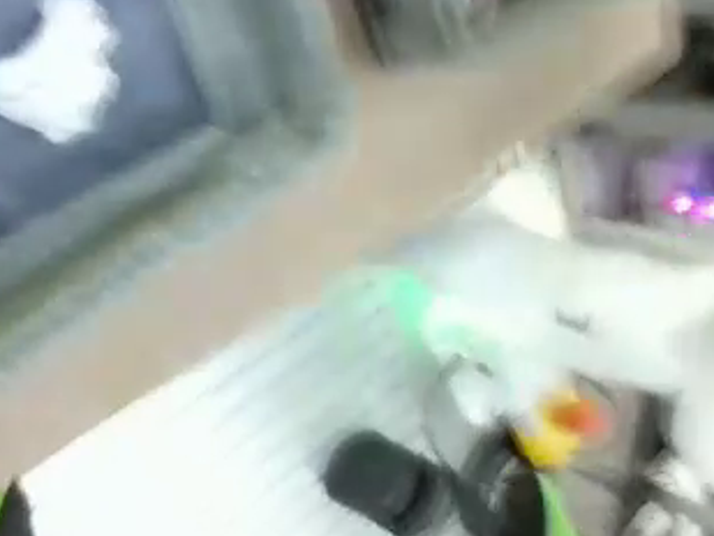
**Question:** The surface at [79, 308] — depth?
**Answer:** 0.360 m

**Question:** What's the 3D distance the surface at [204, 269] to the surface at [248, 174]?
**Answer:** 0.086 m

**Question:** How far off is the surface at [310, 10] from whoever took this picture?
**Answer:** 0.405 m

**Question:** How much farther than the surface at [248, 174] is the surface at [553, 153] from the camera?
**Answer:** 1.671 m

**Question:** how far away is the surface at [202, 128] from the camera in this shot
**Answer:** 0.454 m

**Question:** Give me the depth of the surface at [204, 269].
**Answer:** 0.483 m

